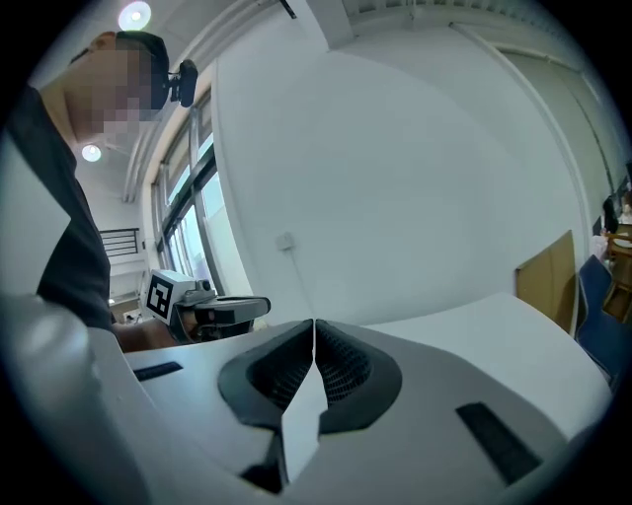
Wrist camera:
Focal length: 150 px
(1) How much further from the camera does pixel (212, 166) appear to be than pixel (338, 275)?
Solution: That's about 28.8 inches.
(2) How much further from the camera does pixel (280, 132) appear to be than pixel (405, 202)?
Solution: That's about 6.9 inches.
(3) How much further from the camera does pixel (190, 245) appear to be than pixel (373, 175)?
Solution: That's about 49.8 inches.
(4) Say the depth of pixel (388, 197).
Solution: That's 23.6 inches.
